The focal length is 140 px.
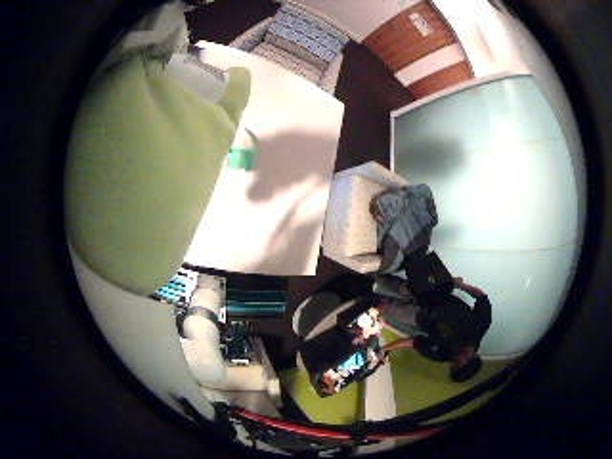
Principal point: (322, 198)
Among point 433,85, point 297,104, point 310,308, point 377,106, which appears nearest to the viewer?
point 297,104

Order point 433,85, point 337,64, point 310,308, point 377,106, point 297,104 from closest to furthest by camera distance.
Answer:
point 297,104 → point 337,64 → point 310,308 → point 377,106 → point 433,85

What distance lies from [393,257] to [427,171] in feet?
4.623

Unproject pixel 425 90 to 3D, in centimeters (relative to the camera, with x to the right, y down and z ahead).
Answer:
(305.5, -318.9, 312.3)

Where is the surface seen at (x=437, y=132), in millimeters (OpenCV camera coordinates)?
(1644, -922, 1656)

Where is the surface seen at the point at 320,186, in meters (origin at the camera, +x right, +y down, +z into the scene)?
(-0.018, -0.036, 0.557)

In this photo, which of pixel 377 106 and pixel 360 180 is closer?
pixel 360 180

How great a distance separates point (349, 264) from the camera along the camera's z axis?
39.12 inches

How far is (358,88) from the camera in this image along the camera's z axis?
2056 mm

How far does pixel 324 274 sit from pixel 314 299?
0.282 m

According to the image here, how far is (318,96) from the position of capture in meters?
0.582

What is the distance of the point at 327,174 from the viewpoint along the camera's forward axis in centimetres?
58.0

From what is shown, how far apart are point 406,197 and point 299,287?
1.349m

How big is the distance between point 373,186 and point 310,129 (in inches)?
33.90

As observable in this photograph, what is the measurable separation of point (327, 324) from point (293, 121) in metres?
1.280

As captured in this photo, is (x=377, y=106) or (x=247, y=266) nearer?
(x=247, y=266)

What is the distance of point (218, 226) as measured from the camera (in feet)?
1.165

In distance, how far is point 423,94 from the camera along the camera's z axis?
3.275 meters

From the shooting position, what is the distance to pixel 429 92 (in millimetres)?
3113

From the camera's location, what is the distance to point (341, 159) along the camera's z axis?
1679 millimetres

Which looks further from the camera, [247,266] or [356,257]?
[356,257]

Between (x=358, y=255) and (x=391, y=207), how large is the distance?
0.473 m

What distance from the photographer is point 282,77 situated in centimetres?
48.5
